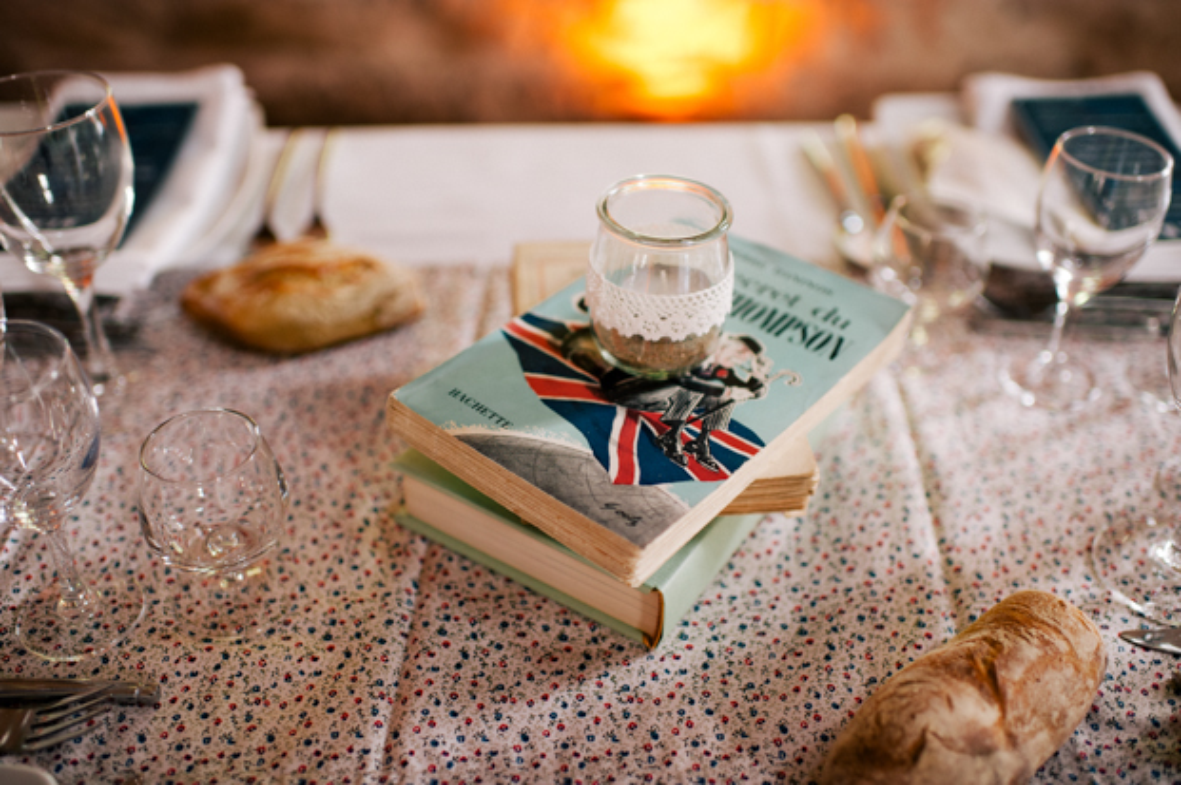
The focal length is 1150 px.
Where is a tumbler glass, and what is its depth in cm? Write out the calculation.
Location: (213, 517)
Endpoints: (202, 409), (225, 639)
Size in the image = sqrt((225 - 202)^2 + (639 - 409)^2) = 231 px
Real size: about 9.6 cm
Depth = focal length * real size / size in the image = 1150 * 9.6 / 231 = 47.8 cm
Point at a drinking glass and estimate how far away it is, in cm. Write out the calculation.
Location: (1090, 244)
Endpoints: (1041, 403), (1121, 134)
Size in the image = sqrt((1121 - 1041)^2 + (403 - 134)^2) = 281 px
Real size: about 13.9 cm
Depth = focal length * real size / size in the image = 1150 * 13.9 / 281 = 56.9 cm
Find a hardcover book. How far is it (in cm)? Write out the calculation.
Location: (638, 424)
Endpoints: (444, 466), (904, 337)
Size in the image = sqrt((904 - 444)^2 + (466 - 337)^2) = 478 px
Real size: about 19.7 cm
Depth = focal length * real size / size in the image = 1150 * 19.7 / 478 = 47.4 cm
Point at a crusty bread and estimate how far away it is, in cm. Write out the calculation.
Location: (303, 297)
Endpoints: (181, 303), (421, 291)
Size in the image = sqrt((421 - 181)^2 + (303 - 291)^2) = 240 px
Real size: about 12.5 cm
Depth = focal length * real size / size in the image = 1150 * 12.5 / 240 = 59.9 cm
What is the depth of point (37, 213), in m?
0.516
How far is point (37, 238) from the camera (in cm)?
52.1
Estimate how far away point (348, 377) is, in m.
0.592
